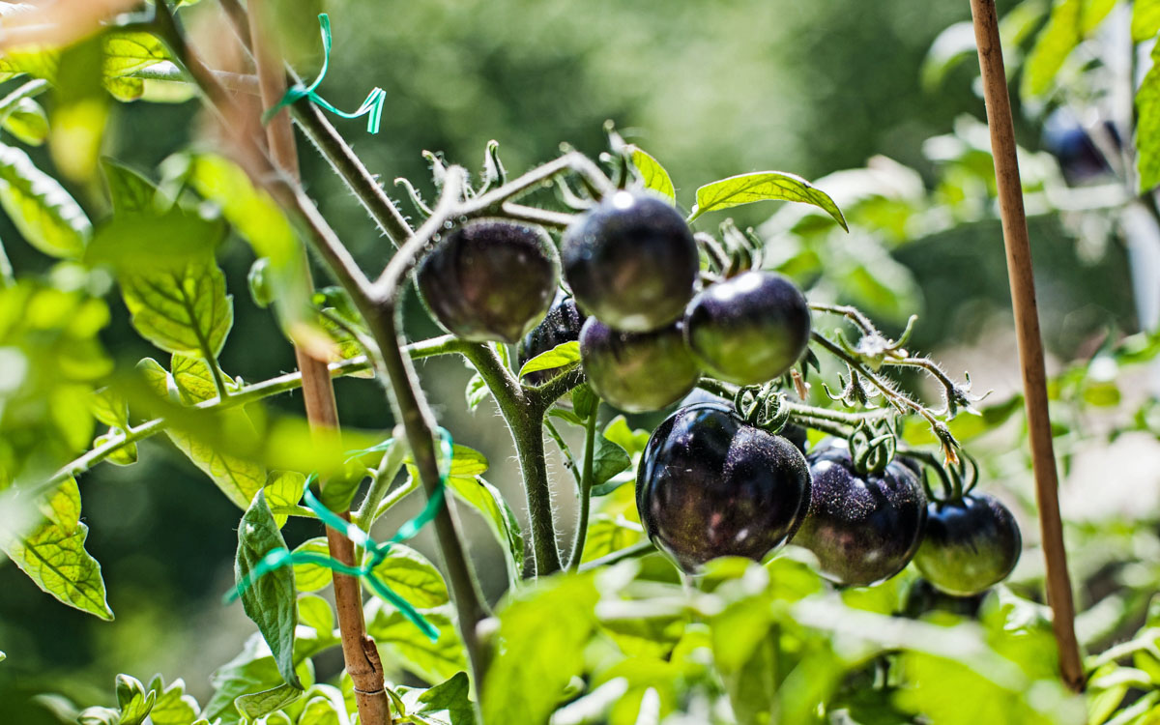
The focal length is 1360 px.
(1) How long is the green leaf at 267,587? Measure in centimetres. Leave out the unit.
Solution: 4.9
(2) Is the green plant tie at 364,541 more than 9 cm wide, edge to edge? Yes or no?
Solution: no
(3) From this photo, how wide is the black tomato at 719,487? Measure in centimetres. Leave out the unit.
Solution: 4.6
